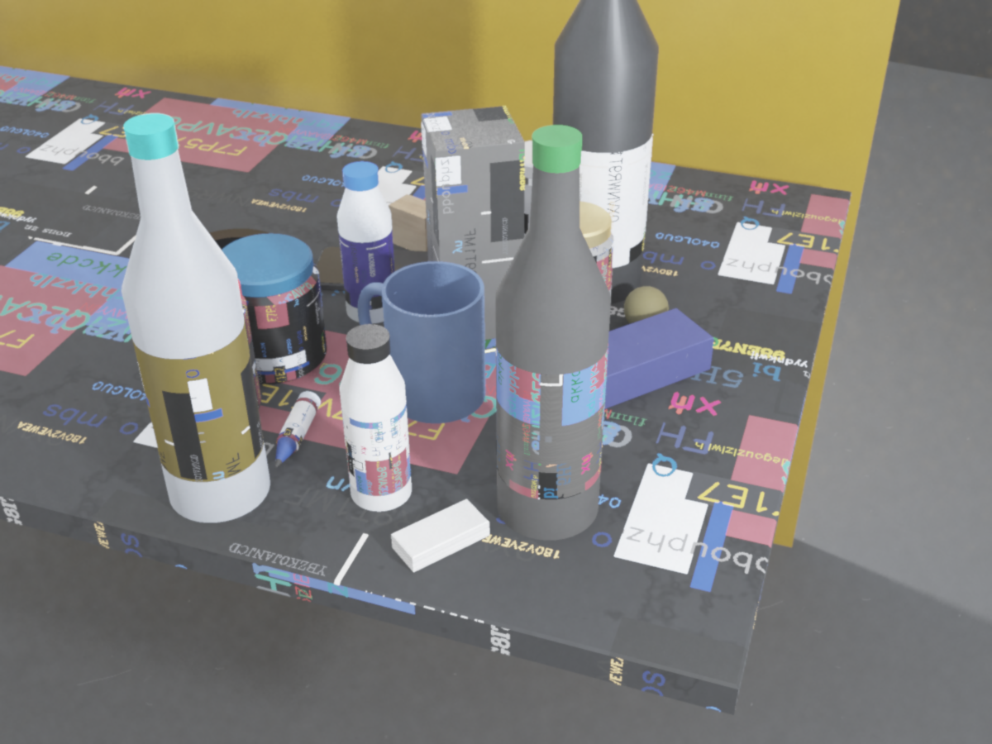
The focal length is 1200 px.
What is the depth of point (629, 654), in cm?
78.6
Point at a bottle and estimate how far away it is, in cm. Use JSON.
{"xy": [190, 341], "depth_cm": 79.2}
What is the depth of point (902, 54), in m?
3.068
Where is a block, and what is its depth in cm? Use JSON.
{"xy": [409, 223], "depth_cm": 117.8}
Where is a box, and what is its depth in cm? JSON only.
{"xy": [474, 193], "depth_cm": 98.2}
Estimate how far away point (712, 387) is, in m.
1.015
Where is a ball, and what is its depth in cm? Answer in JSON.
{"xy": [645, 304], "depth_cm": 105.6}
